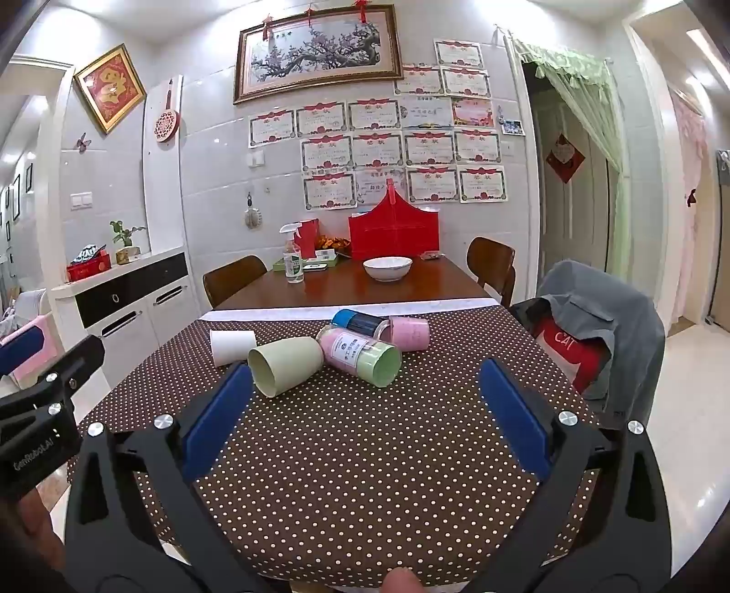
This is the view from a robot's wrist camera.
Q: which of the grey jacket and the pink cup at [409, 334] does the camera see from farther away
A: grey jacket
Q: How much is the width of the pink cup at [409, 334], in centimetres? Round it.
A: 8
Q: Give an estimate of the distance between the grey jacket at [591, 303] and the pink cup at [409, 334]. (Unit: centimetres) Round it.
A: 52
